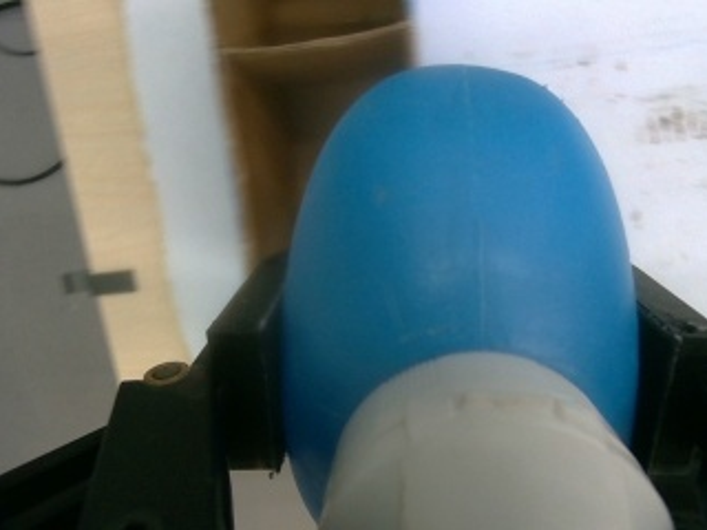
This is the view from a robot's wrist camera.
> how far away is the blue bottle at 456,252 from the camera in this shot
A rough figure will do.
roughly 7 cm
> how far away is the point at 43,155 from the camera in this shot
A rough figure will do.
roughly 113 cm
> how far away is the point at 54,268 from the camera in this shot
A rough figure will do.
roughly 117 cm
> how far away is the point at 686,100 from the camera in this shot
A rough figure will do.
roughly 38 cm
> how far away is the point at 20,157 from the camera in this shot
A rough figure will do.
roughly 113 cm
